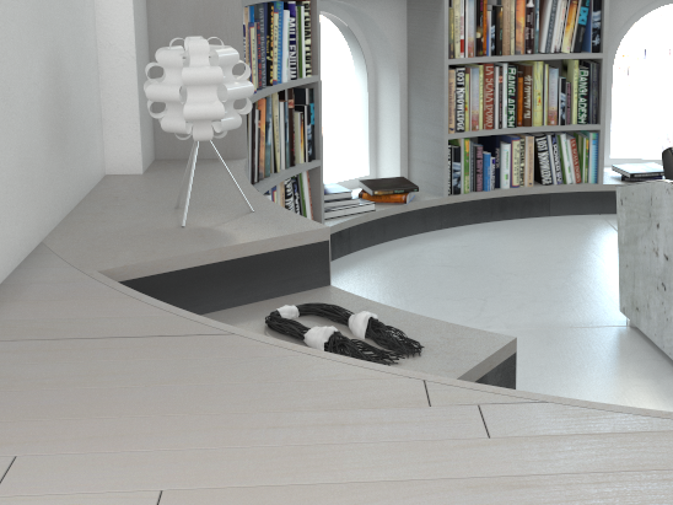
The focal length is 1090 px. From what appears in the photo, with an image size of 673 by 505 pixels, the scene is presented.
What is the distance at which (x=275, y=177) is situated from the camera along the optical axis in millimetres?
4677

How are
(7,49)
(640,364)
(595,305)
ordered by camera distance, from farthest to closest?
(595,305) > (640,364) > (7,49)

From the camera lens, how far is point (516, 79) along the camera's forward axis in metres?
5.77

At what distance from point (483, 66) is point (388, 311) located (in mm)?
3096

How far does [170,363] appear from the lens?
2.12 meters

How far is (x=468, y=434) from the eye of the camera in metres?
1.78

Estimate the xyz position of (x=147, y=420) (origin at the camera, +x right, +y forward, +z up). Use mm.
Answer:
(-314, 1868, -280)

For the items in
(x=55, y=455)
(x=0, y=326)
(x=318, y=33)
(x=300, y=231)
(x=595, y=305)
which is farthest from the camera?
(x=318, y=33)

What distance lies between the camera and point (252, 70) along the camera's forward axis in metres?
4.31

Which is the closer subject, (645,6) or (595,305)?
(595,305)

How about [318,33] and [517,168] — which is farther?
[517,168]

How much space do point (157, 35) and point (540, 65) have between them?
2.51 metres

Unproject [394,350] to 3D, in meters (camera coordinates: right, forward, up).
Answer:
(0.14, 2.61, -0.23)

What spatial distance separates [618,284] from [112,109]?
2.34 m

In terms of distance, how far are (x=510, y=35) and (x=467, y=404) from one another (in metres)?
4.15

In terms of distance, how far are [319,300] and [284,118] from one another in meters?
1.92

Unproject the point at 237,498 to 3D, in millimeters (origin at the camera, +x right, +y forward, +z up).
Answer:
(-140, 1602, -352)

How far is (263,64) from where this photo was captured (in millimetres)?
4463

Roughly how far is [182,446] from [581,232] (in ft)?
13.8

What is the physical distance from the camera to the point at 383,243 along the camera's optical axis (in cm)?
553

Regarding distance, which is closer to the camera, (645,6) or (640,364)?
(640,364)

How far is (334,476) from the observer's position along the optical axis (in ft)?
5.43

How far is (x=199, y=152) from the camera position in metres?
4.13
